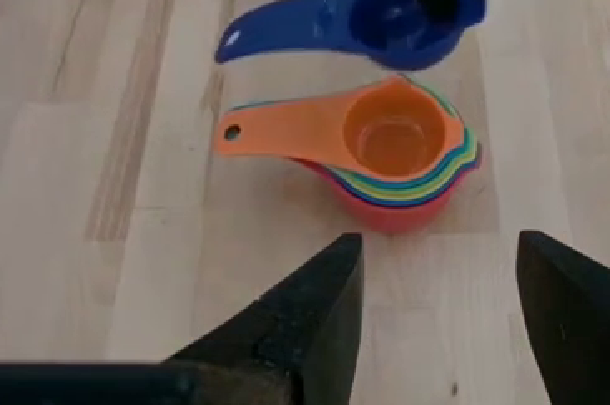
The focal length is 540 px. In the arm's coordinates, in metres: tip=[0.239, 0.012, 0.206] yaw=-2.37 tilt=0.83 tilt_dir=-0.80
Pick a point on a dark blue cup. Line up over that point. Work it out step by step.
Dark blue cup: at (369, 20)
Spot straight below the gripper: (403, 367)
Gap right in the picture ≈ -0.018 m
Gap up in the picture ≈ 0.131 m
Picture right, in the arm's axes = (cos(yaw), sin(yaw)) = (cos(-2.37), sin(-2.37)) = (-0.717, -0.697)
Picture up, in the arm's axes = (-sin(yaw), cos(yaw)) = (0.697, -0.717)
Move = gap right × picture right + gap up × picture up = -0.018 × (-0.717, -0.697) + 0.131 × (0.697, -0.717) = (0.104, -0.081) m
Target = tip + move = (0.239, 0.012) + (0.104, -0.081) = (0.343, -0.069) m
Distance to move = √(0.104² + (-0.081)²) = 0.132 m
Lined up before the move (within 0.02 m)? 0.132 ≥ 0.02, so no
